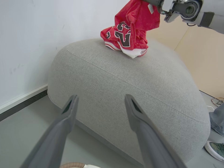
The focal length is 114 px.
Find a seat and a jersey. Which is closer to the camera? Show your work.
Seat: pixel (136, 93), depth ≈ 31.6 cm
Jersey: pixel (128, 35), depth ≈ 36.1 cm
Comparison: 31.6 < 36.1
Closer to the camera: seat
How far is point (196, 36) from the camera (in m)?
1.20
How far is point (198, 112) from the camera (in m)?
0.30
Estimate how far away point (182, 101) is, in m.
0.31
